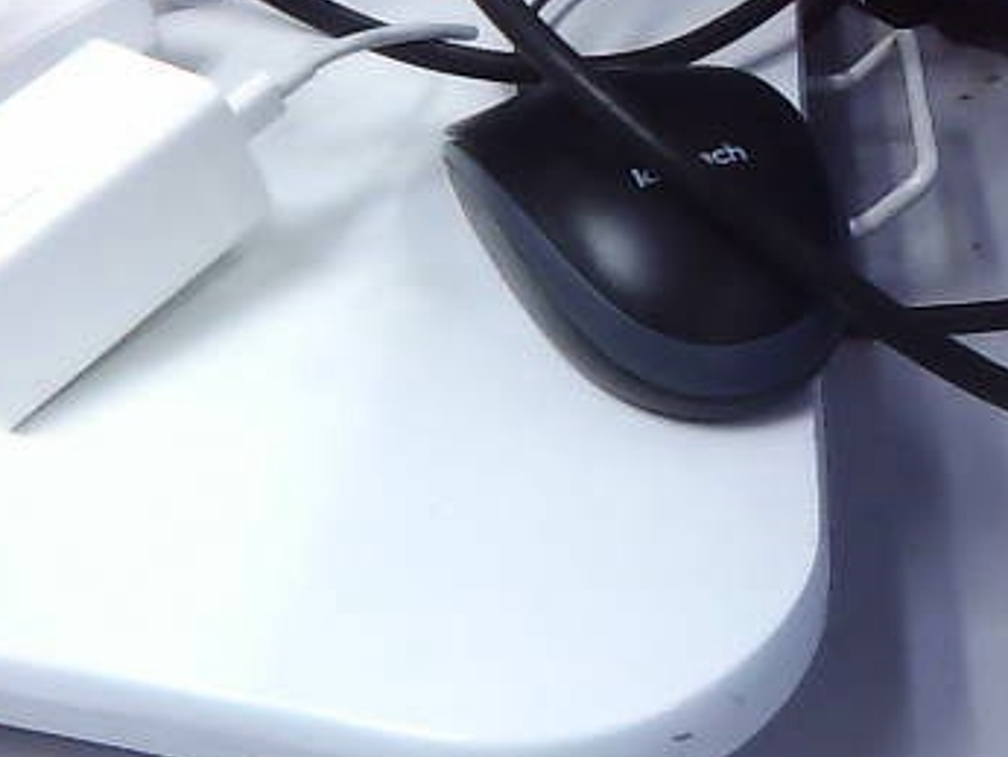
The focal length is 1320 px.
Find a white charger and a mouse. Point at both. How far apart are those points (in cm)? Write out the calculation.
White charger: at (54, 223), depth ~ 23.4 cm
Mouse: at (667, 238), depth ~ 22.3 cm
Difference in the image plane ~ 10.7 cm
Depth difference = 23.4 - 22.3 = 1.1 cm
Straight-line distance = sqrt(difference in the image plane**2 + depth difference**2) = sqrt(10.7**2 + 1.1**2) = 10.8 cm
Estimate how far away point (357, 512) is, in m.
0.220
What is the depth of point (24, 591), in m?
0.212
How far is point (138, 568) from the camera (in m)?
0.213
